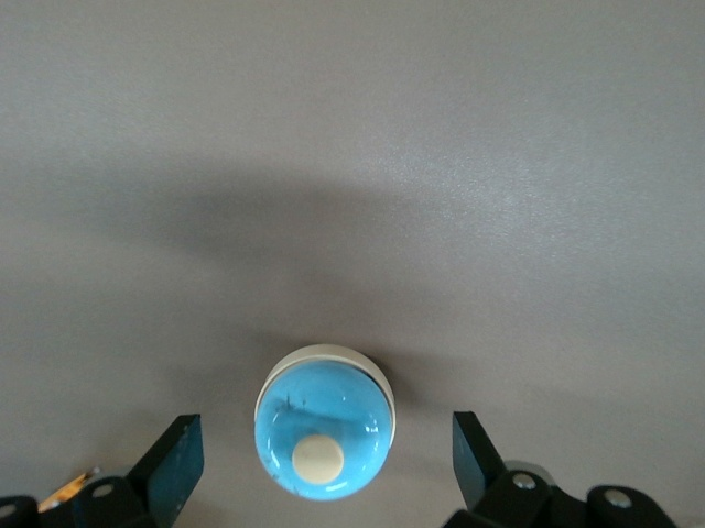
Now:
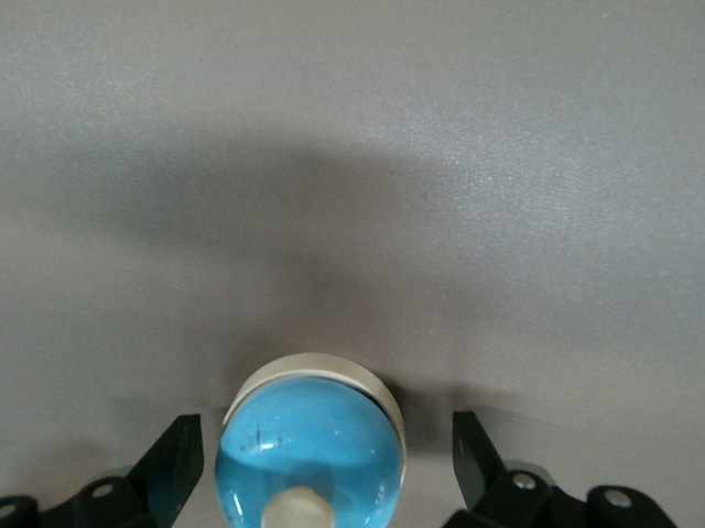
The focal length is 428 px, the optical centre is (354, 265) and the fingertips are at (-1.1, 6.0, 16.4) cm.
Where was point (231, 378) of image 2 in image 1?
[258, 354]
